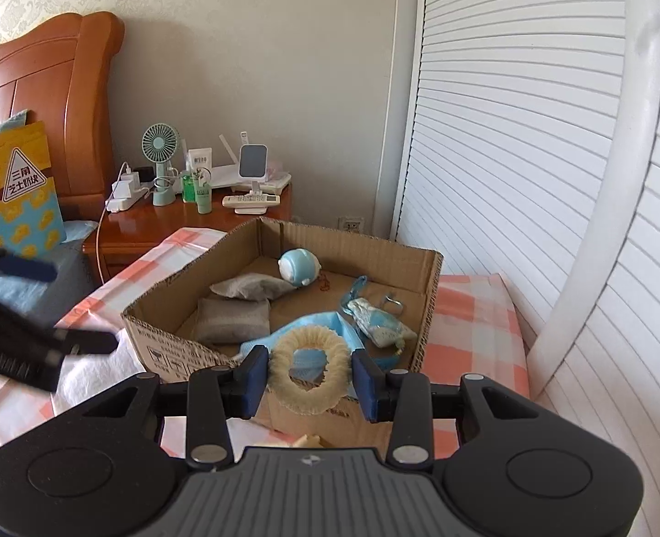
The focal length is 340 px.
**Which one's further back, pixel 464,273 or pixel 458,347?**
Pixel 464,273.

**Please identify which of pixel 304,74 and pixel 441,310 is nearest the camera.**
Pixel 441,310.

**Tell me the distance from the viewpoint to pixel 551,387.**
31.3 cm.

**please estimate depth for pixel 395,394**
10.2 cm.

